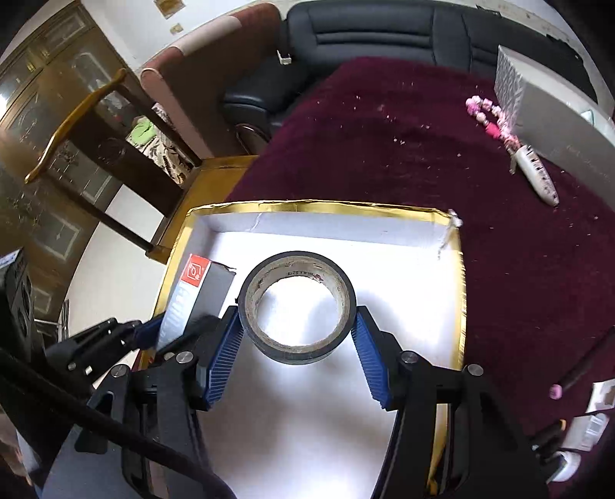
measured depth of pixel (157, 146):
51.3 inches
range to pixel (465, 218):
7.0 inches
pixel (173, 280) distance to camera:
7.4 inches
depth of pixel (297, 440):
5.4 inches
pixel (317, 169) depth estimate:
9.7 inches
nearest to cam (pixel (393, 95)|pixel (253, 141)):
pixel (393, 95)
